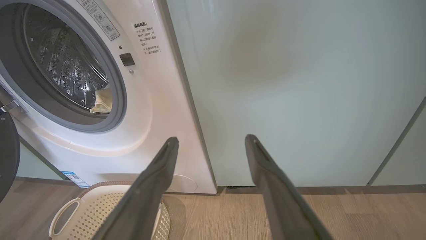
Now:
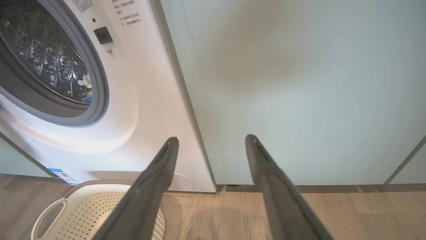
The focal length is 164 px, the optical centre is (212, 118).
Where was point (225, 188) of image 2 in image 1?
[225, 190]
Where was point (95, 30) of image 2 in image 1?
[120, 55]
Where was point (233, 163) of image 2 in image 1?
[232, 166]
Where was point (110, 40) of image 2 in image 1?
[133, 63]
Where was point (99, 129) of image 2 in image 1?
[114, 135]
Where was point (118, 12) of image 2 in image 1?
[142, 44]
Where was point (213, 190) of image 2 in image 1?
[214, 191]
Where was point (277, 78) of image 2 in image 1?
[267, 95]
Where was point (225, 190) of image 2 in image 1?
[225, 192]
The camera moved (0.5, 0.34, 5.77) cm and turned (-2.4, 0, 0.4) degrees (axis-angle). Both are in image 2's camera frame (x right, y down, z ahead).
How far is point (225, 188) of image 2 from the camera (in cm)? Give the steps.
In image 1: (225, 190)
Lens distortion: small
With the camera's turn undone = (225, 190) rotated by (2.4, 0, -0.4) degrees = (225, 182)
Shift in y = 182 - 188 = -6 px, too small to triangulate
Depth by eye ~ 53.1 cm
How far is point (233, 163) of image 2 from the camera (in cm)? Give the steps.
In image 1: (232, 166)
Lens distortion: small
With the camera's turn undone = (232, 166) rotated by (2.4, 0, -0.4) degrees = (232, 158)
Shift in y = 158 - 163 = -5 px, too small to triangulate
Depth by eye ~ 38.9 cm
